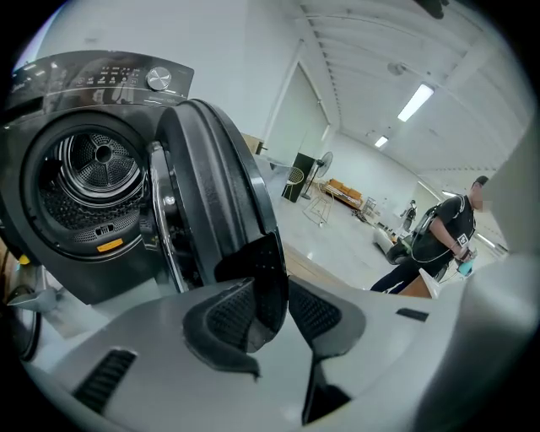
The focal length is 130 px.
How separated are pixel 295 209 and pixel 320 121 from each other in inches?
116.08

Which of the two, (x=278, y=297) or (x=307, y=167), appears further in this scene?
(x=307, y=167)

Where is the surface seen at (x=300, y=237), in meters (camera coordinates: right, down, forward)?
(0.441, 0.303, 1.756)

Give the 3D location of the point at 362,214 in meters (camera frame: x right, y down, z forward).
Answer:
(3.485, -0.056, 4.162)

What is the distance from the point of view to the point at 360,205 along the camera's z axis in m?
4.49

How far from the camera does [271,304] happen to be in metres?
0.10

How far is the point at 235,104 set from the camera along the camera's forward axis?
1011 mm

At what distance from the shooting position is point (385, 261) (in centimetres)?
201.9

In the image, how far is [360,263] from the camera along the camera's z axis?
1.70 m

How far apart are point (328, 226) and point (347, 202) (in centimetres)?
296.6

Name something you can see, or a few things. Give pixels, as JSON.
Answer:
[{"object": "door", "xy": [211, 186]}, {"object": "washing machine", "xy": [51, 245]}]

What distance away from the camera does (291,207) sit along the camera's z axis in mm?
2583

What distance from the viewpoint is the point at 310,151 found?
12.174ft

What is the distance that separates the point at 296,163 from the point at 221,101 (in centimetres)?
191.5

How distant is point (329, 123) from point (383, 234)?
4020 mm

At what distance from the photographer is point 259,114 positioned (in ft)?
4.33

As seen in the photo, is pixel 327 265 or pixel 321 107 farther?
pixel 321 107
